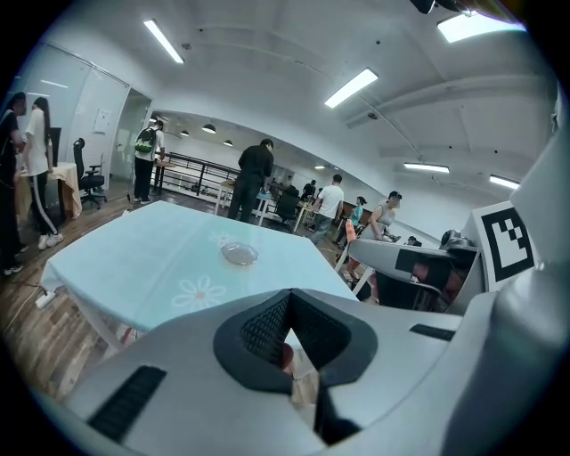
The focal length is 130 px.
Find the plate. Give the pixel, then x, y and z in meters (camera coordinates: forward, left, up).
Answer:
(239, 254), at (0.560, 0.207, -0.118)

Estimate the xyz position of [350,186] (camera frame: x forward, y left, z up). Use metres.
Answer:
(5.318, -2.720, 1.743)

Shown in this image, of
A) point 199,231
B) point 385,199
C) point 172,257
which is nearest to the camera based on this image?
point 172,257

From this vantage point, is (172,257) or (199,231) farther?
(199,231)

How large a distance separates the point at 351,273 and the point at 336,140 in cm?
335.8

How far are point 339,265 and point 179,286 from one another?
1.916m

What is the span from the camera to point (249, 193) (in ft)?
6.691

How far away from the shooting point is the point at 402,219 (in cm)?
366.6

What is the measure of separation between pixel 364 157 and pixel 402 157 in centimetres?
110.3

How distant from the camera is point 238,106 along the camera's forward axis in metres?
2.371

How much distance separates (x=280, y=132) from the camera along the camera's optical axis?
283.1cm

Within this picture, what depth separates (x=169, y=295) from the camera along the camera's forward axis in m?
0.270

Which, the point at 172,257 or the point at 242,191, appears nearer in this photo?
the point at 172,257

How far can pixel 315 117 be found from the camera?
2.831 metres

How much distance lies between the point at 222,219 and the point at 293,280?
1.991 ft

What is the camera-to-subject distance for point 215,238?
0.624 metres

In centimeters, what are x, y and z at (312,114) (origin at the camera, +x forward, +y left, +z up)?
(278.6, -63.9, 285.6)

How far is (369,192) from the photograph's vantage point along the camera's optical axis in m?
4.810
